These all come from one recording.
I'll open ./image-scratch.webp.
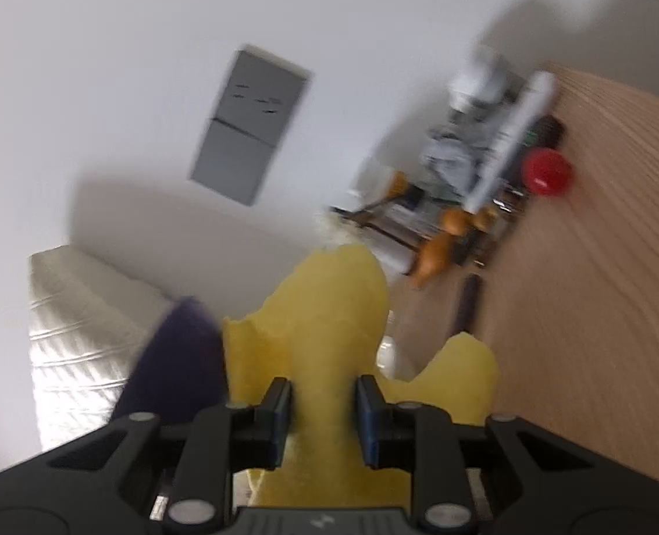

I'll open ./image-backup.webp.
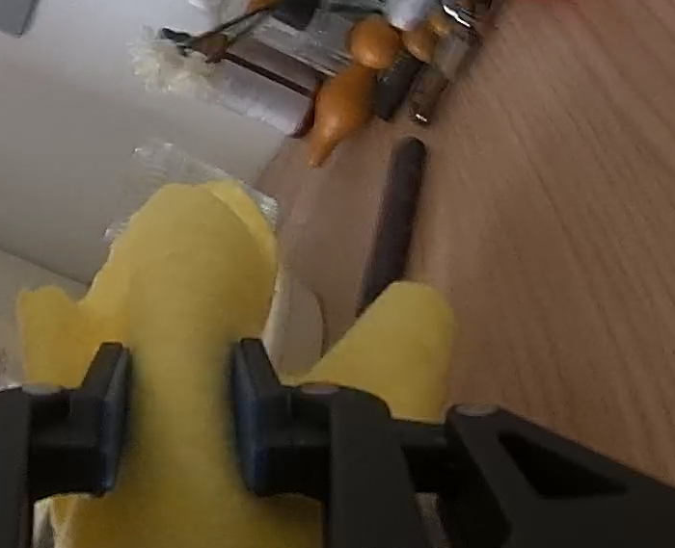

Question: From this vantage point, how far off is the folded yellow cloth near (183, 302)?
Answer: 0.14 metres

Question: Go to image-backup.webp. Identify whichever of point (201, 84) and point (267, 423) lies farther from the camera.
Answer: point (201, 84)

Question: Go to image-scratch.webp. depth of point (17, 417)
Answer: 0.90 metres

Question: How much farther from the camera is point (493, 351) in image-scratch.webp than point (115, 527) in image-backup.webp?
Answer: 0.15 metres

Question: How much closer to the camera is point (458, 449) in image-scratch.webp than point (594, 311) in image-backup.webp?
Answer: 0.11 metres

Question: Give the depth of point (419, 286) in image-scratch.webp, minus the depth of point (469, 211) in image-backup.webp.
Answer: 0.16 metres

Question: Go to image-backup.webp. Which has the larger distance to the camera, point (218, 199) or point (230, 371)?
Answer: point (218, 199)

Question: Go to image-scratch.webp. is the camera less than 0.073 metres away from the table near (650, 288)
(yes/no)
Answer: no

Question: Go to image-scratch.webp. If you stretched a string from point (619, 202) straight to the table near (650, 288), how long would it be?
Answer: 0.06 metres

